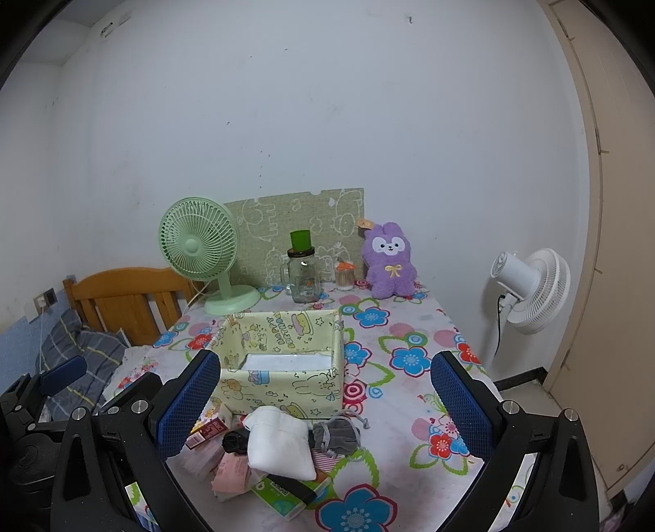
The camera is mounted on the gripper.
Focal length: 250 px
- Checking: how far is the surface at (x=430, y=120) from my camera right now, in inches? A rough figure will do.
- From the lens, the surface at (x=430, y=120) is about 24 in away.
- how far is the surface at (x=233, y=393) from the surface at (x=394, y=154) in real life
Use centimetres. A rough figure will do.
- The distance from the surface at (x=394, y=154) to the surface at (x=233, y=393) is 70 cm.
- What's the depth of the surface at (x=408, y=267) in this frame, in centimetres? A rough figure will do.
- The surface at (x=408, y=267) is at a depth of 64 cm.
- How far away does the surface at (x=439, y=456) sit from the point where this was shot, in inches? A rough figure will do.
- Along the camera's viewing axis, the surface at (x=439, y=456) is 9 in out.
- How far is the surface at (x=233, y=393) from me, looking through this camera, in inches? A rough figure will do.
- The surface at (x=233, y=393) sits 12 in from the camera.
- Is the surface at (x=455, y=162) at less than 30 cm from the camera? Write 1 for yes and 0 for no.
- 0
